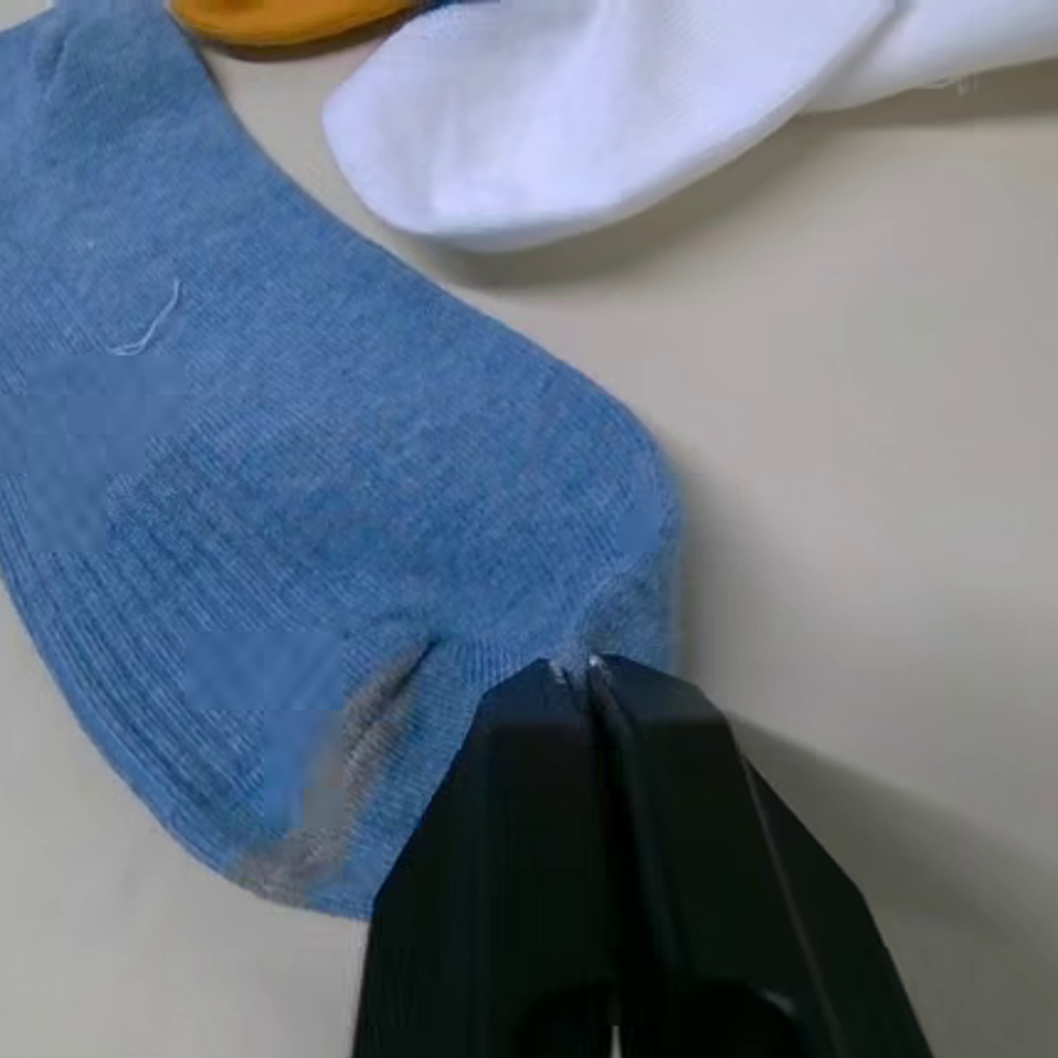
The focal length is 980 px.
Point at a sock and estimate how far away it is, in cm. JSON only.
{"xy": [509, 124], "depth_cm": 15.9}
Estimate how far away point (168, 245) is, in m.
0.164
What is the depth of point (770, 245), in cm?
15.3
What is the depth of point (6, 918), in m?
0.130
